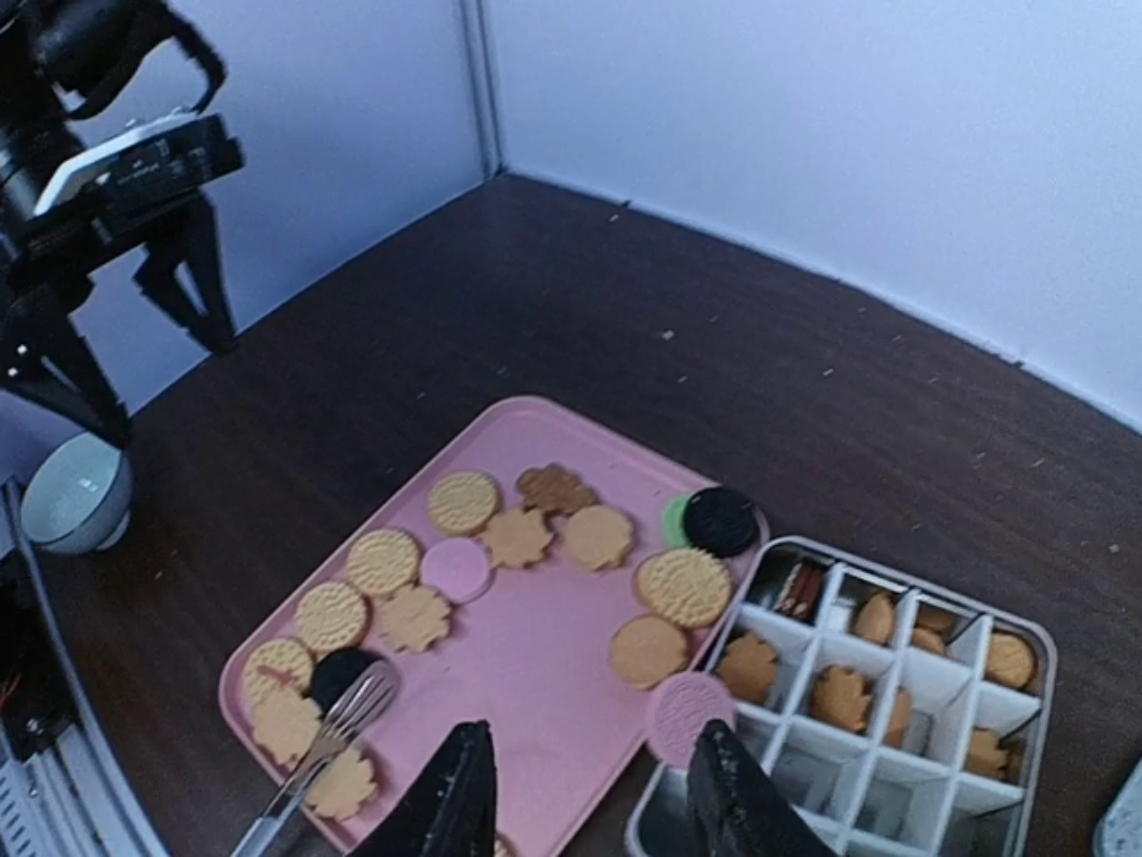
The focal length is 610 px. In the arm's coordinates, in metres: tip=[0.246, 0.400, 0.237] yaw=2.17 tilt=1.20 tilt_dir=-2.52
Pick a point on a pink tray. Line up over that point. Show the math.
Pink tray: at (521, 665)
Where the gripper would land: (615, 850)
Gap right in the picture ≈ -0.049 m
Gap up in the picture ≈ 0.104 m
Picture right, in the arm's axes = (cos(yaw), sin(yaw)) = (cos(2.17), sin(2.17)) = (-0.564, 0.826)
Picture up, in the arm's axes = (-sin(yaw), cos(yaw)) = (-0.826, -0.564)
Move = gap right × picture right + gap up × picture up = -0.049 × (-0.564, 0.826) + 0.104 × (-0.826, -0.564) = (-0.058, -0.099) m
Goal = tip + move = (0.246, 0.400) + (-0.058, -0.099) = (0.188, 0.301) m
Distance to move = √((-0.058)² + (-0.099)²) = 0.115 m
Lined up to begin with (within 0.02 m)? 0.115 ≥ 0.02, so no
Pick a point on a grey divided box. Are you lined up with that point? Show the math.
Grey divided box: at (875, 798)
Where the gripper would land: (615, 850)
Gap right in the picture ≈ 0.132 m
Gap up in the picture ≈ 0.009 m
Picture right, in the arm's axes = (cos(yaw), sin(yaw)) = (cos(2.17), sin(2.17)) = (-0.564, 0.826)
Picture up, in the arm's axes = (-sin(yaw), cos(yaw)) = (-0.826, -0.564)
Move = gap right × picture right + gap up × picture up = 0.132 × (-0.564, 0.826) + 0.009 × (-0.826, -0.564) = (-0.082, 0.104) m
Goal = tip + move = (0.246, 0.400) + (-0.082, 0.104) = (0.164, 0.504) m
Distance to move = √((-0.082)² + 0.104²) = 0.132 m
Lined up (within 0.02 m)? 0.132 ≥ 0.02, so no
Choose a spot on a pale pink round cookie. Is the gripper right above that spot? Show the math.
Pale pink round cookie: at (454, 566)
Where the gripper would land: (615, 850)
Gap right in the picture ≈ -0.093 m
Gap up in the picture ≈ 0.164 m
Picture right, in the arm's axes = (cos(yaw), sin(yaw)) = (cos(2.17), sin(2.17)) = (-0.564, 0.826)
Picture up, in the arm's axes = (-sin(yaw), cos(yaw)) = (-0.826, -0.564)
Move = gap right × picture right + gap up × picture up = -0.093 × (-0.564, 0.826) + 0.164 × (-0.826, -0.564) = (-0.083, -0.169) m
Goal = tip + move = (0.246, 0.400) + (-0.083, -0.169) = (0.163, 0.231) m
Distance to move = √((-0.083)² + (-0.169)²) = 0.188 m
Lined up (within 0.02 m)? 0.188 ≥ 0.02, so no
